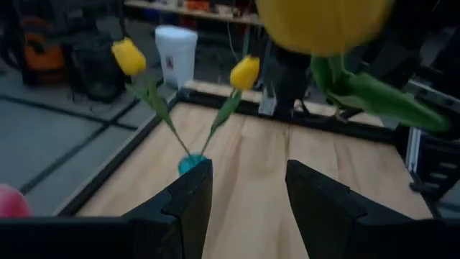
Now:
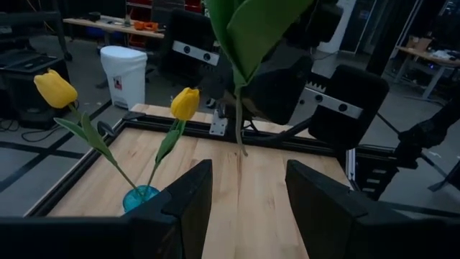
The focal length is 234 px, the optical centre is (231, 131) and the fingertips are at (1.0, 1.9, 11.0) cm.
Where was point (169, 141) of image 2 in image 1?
[226, 110]
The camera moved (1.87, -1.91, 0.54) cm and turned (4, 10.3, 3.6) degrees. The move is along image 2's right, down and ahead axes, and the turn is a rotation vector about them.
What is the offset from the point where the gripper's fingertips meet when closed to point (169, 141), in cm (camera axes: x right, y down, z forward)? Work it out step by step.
Match in image 1: (226, 110)
Lens distortion: small, but the shift is too small to rely on once the turn is undone
Estimated depth ≈ 33.9 cm
Right of the camera = (x - centre x) × depth / focal length = (169 - 231) × 33.9 / 234 = -9.0 cm
Down from the camera = (y - centre y) × depth / focal length = (141 - 131) × 33.9 / 234 = 1.4 cm
Offset = (right, down, depth) - fingertips = (-9.0, 1.4, 33.9) - (1.0, 1.9, 11.0) = (-10.0, -0.5, 22.9) cm
Would closing now pinch that exact spot? no
